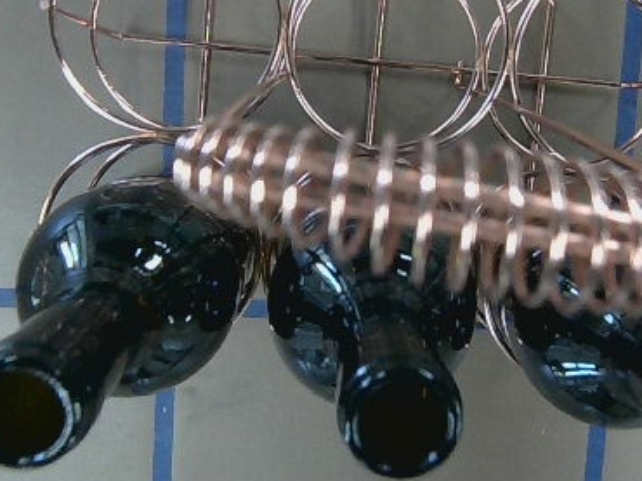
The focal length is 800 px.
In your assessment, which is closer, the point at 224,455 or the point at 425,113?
the point at 425,113

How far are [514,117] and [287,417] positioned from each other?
0.203 m

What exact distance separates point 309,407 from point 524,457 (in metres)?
0.123

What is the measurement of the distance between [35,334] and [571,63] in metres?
0.321

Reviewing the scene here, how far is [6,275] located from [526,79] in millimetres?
292

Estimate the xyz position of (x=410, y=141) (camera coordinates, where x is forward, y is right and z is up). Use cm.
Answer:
(41.9, 4.7, 5.2)

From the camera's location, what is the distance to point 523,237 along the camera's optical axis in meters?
0.099

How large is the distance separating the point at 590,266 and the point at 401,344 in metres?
0.095

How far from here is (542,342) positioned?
0.904ft

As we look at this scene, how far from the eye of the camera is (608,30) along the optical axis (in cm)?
40.9

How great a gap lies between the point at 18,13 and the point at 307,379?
259 mm

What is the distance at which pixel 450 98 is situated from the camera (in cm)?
41.5

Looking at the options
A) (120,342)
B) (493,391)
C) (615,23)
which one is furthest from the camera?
(493,391)

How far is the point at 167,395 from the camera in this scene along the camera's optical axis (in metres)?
0.444

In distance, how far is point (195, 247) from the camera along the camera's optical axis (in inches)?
10.31

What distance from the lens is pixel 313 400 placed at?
1.449 ft

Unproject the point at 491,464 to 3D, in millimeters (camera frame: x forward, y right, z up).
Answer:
(446, 95, -124)

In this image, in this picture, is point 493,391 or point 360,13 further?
point 493,391

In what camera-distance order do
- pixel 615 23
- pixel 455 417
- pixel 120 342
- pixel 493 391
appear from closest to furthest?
1. pixel 455 417
2. pixel 120 342
3. pixel 615 23
4. pixel 493 391

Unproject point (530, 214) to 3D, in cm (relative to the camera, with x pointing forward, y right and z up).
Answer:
(9.8, 2.6, 0.3)

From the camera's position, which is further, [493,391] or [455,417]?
[493,391]

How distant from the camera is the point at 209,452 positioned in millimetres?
447

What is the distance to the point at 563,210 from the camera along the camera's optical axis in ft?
0.323
